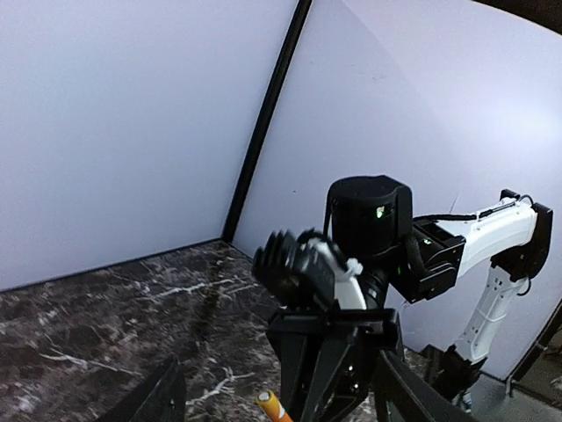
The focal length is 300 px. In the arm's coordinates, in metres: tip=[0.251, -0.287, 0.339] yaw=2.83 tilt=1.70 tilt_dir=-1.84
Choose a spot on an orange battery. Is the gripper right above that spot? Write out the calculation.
Orange battery: pixel (268, 402)
Where the gripper would land: below the image
Gap right in the image ≈ 0.009 m
Gap up in the image ≈ 0.020 m
Image right, in the arm's axes = (cos(yaw), sin(yaw)) = (cos(2.83), sin(2.83)) = (-0.952, 0.307)
Image up, in the arm's axes = (-sin(yaw), cos(yaw)) = (-0.307, -0.952)
Move = gap right · image right + gap up · image up = 0.009 · (-0.952, 0.307) + 0.020 · (-0.307, -0.952) = (-0.015, -0.016) m
Goal = tip + move = (0.251, -0.287) + (-0.015, -0.016) = (0.236, -0.303) m
Length of the move = √((-0.015)² + (-0.016)²) = 0.022 m
Lined up (within 0.02 m)? 0.022 ≥ 0.02, so no
